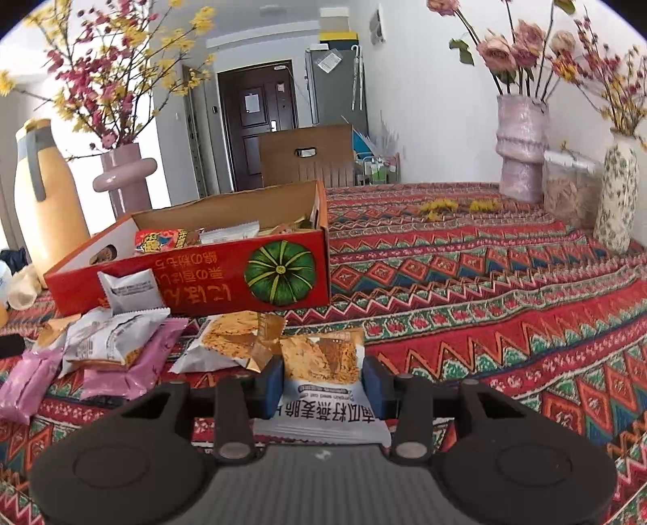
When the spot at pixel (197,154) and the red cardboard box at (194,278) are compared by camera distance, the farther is the spot at pixel (197,154).
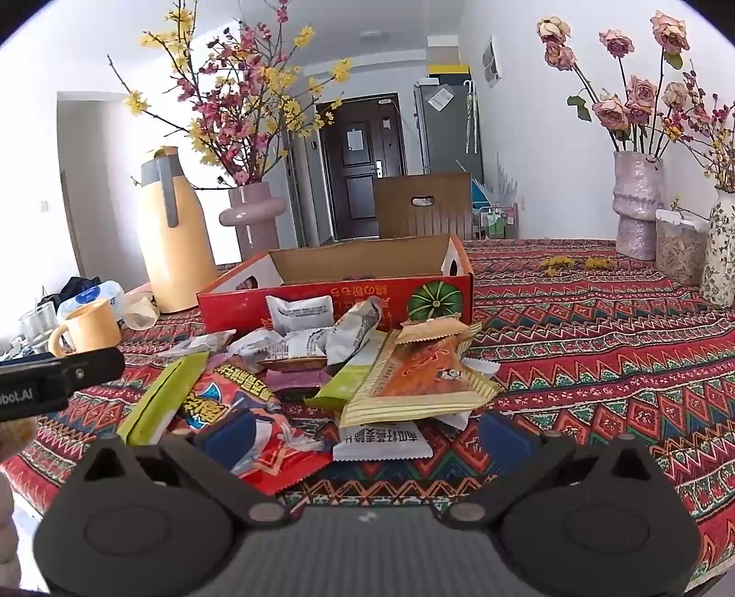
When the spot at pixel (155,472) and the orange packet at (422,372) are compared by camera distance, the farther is the orange packet at (422,372).
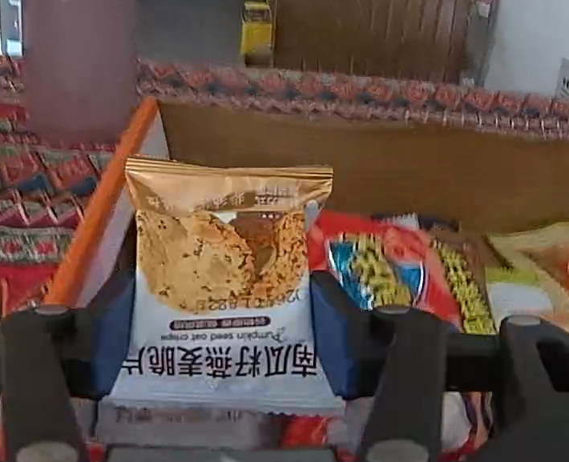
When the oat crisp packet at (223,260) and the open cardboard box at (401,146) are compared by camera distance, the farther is the open cardboard box.
